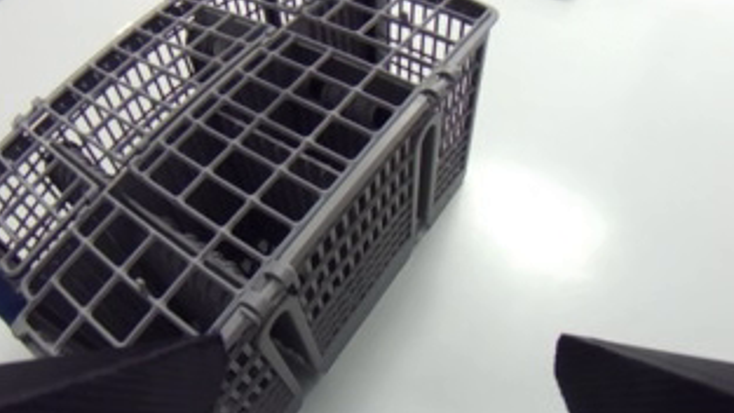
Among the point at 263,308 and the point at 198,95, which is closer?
the point at 263,308

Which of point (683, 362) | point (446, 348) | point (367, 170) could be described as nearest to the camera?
point (683, 362)

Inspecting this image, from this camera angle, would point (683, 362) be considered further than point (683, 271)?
No

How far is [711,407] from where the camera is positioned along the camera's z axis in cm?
5.8

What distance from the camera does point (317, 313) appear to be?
20.7cm

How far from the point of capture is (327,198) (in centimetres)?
16.9

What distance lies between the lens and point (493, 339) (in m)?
0.259

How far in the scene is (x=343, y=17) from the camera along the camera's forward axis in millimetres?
225

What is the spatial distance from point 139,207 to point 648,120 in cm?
33.1

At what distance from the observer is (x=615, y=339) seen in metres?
0.253

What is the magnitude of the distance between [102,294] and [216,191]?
2.12 inches

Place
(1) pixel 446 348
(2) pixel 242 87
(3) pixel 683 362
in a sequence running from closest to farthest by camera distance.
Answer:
(3) pixel 683 362 < (2) pixel 242 87 < (1) pixel 446 348

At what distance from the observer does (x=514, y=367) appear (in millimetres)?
250

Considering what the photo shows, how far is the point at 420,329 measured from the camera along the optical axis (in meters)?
0.264

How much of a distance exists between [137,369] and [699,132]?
1.272 feet

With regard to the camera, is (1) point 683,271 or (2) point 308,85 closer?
(2) point 308,85

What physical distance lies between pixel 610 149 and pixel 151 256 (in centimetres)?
28.8

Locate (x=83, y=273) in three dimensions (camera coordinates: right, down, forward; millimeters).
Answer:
(-94, 22, 158)

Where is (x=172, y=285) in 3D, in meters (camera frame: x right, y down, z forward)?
(-0.062, 0.025, 0.161)

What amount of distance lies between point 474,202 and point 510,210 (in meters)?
0.021

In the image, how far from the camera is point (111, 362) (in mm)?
67

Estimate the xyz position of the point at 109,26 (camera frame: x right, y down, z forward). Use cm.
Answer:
(-24.3, -16.8, 43.7)

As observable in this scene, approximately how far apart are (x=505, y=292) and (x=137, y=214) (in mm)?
189
